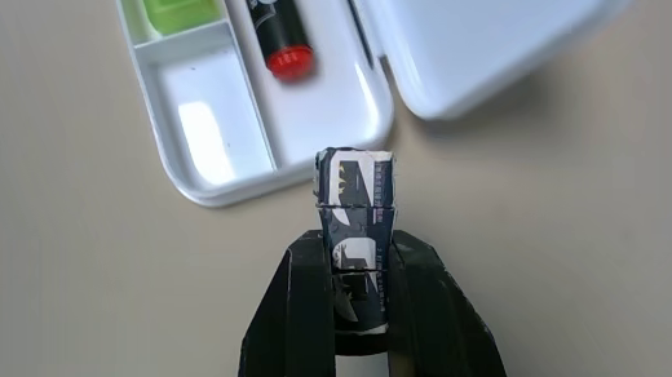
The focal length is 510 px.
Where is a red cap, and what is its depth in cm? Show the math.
Location: (292, 63)
Opposite edges: (266, 63), (313, 63)
Span in the image = 313 - 266 = 47 px
Real span: about 1.7 cm
Depth = focal length * real span / span in the image = 510 * 1.7 / 47 = 18.4 cm
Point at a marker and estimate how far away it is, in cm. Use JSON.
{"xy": [273, 9], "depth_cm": 18.5}
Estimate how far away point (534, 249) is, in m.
0.189
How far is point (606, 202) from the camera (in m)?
0.191
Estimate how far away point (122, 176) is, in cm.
19.3
